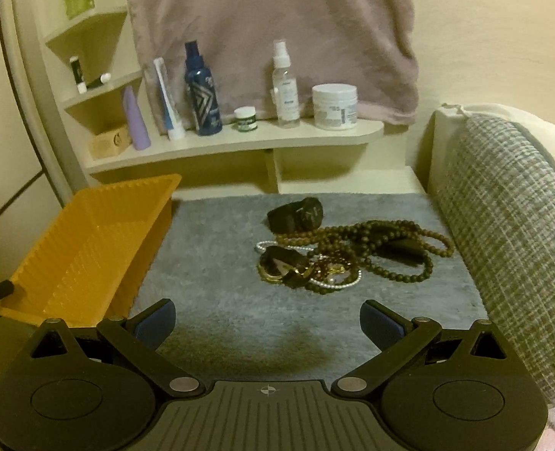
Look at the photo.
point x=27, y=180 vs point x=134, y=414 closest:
point x=134, y=414
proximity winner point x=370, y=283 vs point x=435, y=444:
point x=435, y=444
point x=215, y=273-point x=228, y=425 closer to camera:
point x=228, y=425
